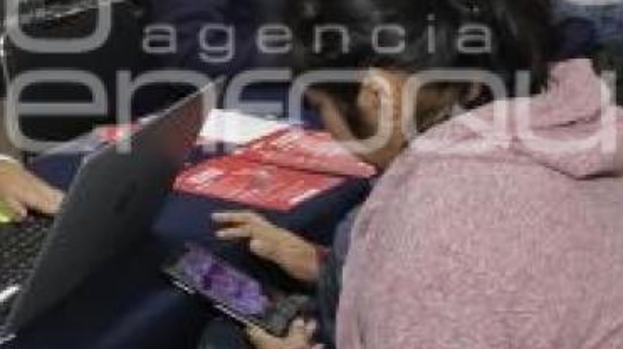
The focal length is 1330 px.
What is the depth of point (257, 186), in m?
1.993
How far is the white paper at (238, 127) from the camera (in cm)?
227.7
